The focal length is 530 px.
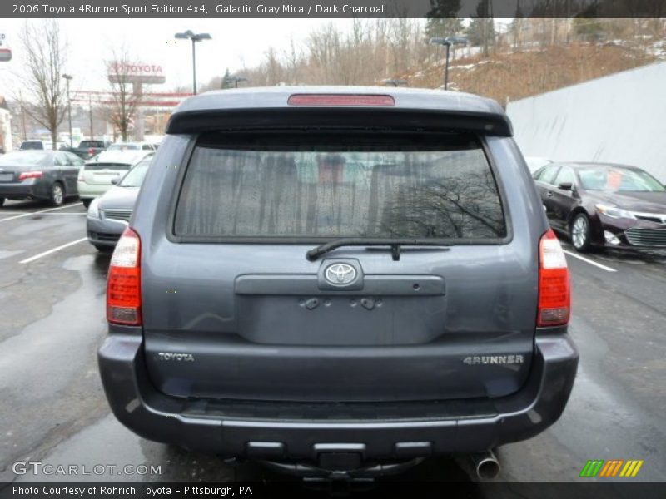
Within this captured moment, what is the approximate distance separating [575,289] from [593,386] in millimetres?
3105

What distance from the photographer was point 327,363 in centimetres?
210

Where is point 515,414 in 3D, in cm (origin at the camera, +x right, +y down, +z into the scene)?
(74, 67, 213)

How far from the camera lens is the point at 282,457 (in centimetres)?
206

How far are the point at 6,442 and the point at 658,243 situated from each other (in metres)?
8.96

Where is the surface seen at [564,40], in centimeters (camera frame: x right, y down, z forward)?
(3119, -2817, 7069)

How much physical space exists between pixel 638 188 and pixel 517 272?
352 inches

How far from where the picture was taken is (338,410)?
2.14 meters

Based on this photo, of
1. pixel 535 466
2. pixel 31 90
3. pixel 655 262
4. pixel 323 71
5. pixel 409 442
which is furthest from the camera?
pixel 323 71

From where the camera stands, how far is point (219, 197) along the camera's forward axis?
2203 millimetres

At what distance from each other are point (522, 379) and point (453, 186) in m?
0.86

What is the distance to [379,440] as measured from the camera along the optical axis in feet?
6.70

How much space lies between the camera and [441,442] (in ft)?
6.77

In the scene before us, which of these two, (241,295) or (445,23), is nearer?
(241,295)

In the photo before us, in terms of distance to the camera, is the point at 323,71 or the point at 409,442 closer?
the point at 409,442

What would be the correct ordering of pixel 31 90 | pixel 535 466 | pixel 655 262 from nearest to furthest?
pixel 535 466 < pixel 655 262 < pixel 31 90

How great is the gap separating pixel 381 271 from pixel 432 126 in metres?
0.66

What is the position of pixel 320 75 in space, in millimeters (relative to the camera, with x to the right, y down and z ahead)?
(-1630, -22031, 66375)

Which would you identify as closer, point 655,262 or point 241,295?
point 241,295

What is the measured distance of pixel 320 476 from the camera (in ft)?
7.25

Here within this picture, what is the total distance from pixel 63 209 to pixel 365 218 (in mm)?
14222

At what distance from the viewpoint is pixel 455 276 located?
2.07 meters

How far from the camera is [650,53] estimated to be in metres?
61.4
